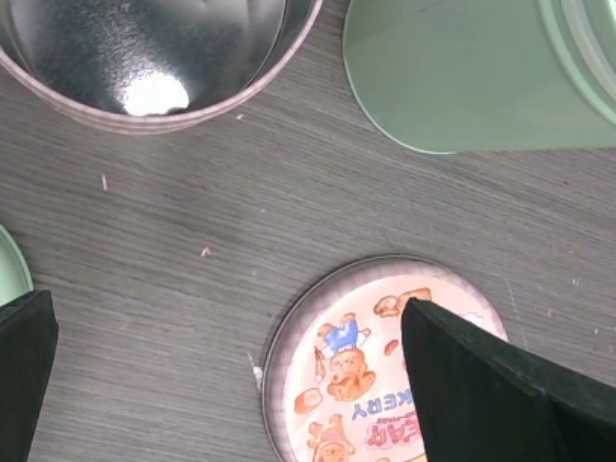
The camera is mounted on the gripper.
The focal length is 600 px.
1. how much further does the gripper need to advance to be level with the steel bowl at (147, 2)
0.168 m
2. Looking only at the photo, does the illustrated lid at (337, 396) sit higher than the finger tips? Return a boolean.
False
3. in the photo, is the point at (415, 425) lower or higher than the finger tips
Lower
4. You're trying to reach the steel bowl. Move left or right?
Left
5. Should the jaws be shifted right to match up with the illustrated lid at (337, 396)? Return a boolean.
True
